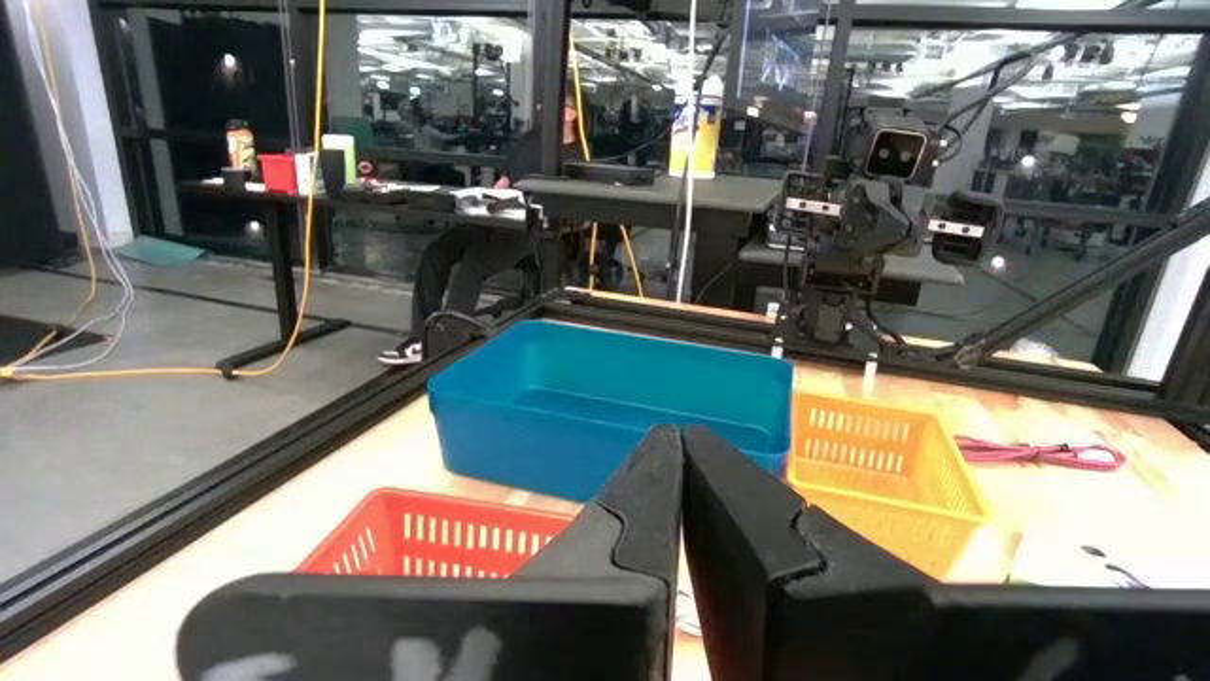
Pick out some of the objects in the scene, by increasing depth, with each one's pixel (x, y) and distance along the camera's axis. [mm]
red plastic basket: [392, 532], 324 mm
yellow plastic basket: [895, 477], 482 mm
red cable bundle: [978, 451], 533 mm
blue plastic bin: [545, 407], 556 mm
black desk: [726, 209], 1021 mm
yellow container: [709, 116], 1302 mm
red plastic basket: [278, 169], 2149 mm

